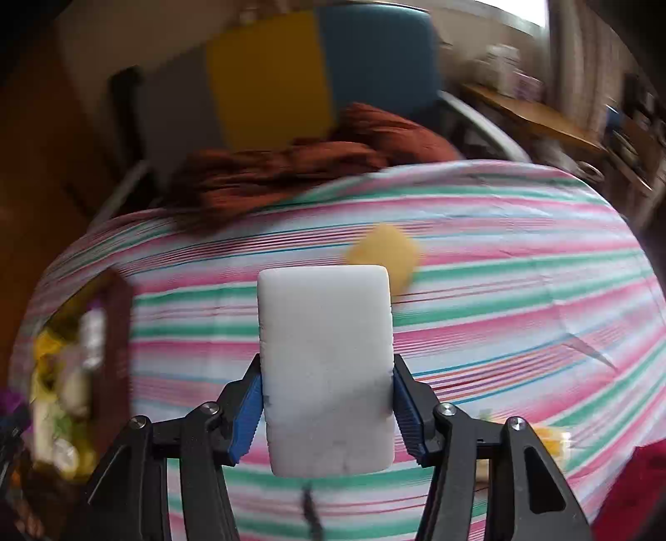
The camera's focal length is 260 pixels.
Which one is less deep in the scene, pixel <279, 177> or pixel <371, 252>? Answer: Pixel <371, 252>.
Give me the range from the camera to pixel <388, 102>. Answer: Approx. 63.8 cm.
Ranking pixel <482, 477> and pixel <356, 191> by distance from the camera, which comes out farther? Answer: Pixel <356, 191>.
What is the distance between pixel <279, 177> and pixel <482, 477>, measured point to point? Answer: Approx. 39.9 cm.
